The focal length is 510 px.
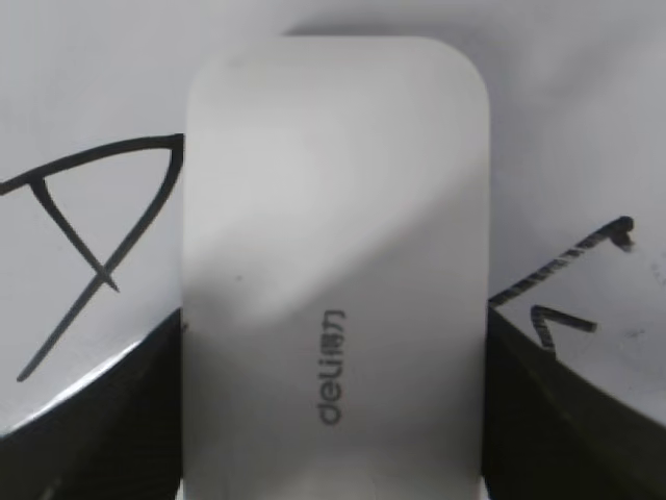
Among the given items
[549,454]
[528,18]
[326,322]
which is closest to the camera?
[549,454]

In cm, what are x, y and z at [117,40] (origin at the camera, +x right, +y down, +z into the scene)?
(-5.8, -5.1, 13.6)

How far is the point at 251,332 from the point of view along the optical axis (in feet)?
0.330

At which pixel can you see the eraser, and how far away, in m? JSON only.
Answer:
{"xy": [333, 240], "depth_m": 0.100}

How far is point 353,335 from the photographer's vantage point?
100 millimetres

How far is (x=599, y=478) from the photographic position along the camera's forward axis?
0.204 feet

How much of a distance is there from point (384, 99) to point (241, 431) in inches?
2.79

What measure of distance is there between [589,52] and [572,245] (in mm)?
50

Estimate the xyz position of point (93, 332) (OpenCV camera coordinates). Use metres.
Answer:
(-0.067, 0.028, 0.142)

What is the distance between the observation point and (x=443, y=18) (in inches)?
5.25

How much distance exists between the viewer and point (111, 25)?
13.6cm

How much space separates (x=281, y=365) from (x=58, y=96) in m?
0.096

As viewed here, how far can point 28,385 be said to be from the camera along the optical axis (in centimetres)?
14.4

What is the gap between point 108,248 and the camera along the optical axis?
0.460 ft

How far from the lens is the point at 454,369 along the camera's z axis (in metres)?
0.100

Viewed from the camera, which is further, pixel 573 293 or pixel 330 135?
pixel 573 293

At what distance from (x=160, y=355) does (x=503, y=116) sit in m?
0.100

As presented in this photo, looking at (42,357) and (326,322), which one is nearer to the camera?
(326,322)
